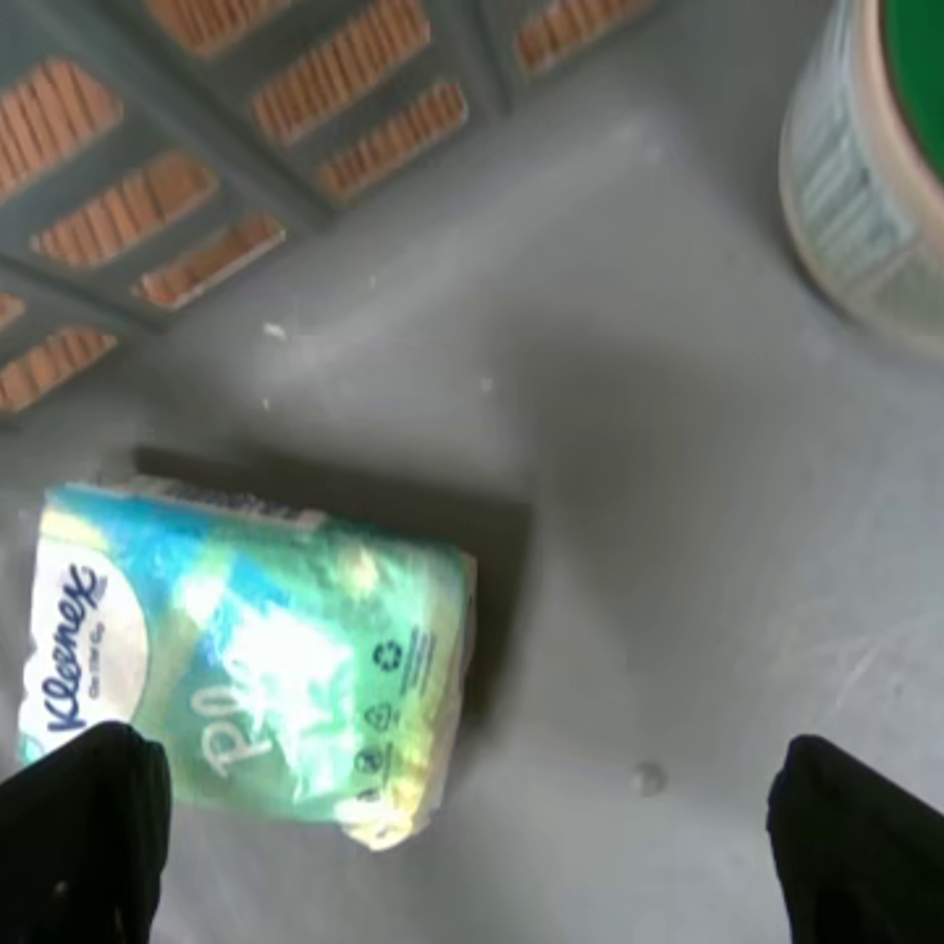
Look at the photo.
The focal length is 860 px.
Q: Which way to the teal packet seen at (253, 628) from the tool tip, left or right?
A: left
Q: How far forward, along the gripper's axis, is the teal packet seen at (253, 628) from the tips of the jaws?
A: 0.038 m
